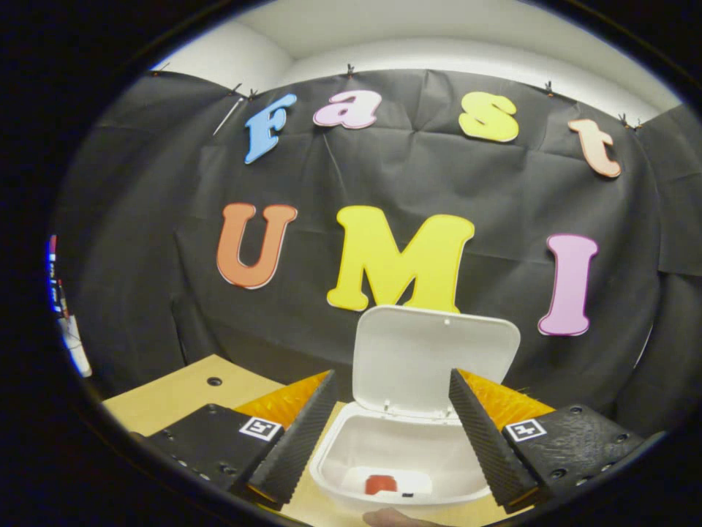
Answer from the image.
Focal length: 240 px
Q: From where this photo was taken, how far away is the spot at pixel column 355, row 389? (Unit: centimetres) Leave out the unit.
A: 27.2
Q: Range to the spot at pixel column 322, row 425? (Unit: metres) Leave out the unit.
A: 0.103
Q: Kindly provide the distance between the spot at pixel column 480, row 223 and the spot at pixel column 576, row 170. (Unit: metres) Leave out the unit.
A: 0.398
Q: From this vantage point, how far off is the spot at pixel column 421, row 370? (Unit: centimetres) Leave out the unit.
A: 24.4
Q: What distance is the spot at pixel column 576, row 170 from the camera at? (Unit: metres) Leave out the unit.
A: 0.377
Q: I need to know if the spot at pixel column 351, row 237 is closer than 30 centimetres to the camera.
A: no
